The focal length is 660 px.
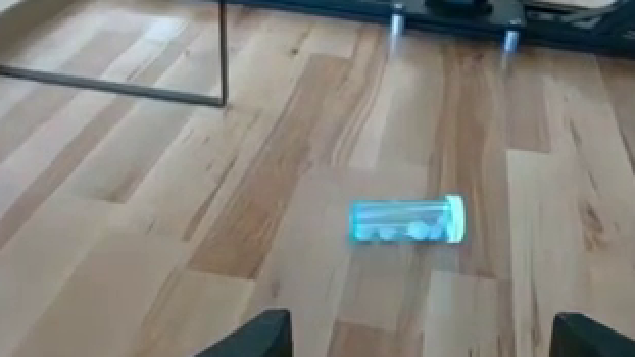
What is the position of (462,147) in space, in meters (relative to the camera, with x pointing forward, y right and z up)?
(0.460, 0.102, 0.021)

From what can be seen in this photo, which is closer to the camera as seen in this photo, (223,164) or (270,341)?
(270,341)

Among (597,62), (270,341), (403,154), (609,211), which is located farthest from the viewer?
(597,62)

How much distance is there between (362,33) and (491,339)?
38.1cm

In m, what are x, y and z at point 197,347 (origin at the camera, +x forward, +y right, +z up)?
(0.302, -0.054, -0.077)

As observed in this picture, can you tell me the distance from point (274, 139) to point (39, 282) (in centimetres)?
18.1

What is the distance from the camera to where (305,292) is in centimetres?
33.3

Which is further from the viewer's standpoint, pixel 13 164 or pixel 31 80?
pixel 31 80

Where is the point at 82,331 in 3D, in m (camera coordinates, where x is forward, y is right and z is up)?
(0.307, -0.107, -0.070)

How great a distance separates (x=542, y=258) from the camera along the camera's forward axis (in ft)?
1.191

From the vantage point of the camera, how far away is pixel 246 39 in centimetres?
59.9

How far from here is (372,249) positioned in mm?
363

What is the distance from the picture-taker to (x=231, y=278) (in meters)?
0.341

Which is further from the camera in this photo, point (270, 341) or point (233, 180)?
point (233, 180)

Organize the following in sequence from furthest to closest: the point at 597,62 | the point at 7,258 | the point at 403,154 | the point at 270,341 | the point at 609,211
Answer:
the point at 597,62 > the point at 403,154 > the point at 609,211 > the point at 7,258 > the point at 270,341

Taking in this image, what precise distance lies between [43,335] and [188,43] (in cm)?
33.4

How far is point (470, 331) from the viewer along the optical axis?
0.314 m

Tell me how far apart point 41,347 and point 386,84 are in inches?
13.20

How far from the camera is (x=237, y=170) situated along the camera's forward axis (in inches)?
16.74

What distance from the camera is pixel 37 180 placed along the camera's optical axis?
15.96 inches

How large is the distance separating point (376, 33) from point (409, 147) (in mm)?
204

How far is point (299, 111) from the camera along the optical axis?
49.2 centimetres

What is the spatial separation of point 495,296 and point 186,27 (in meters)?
0.399
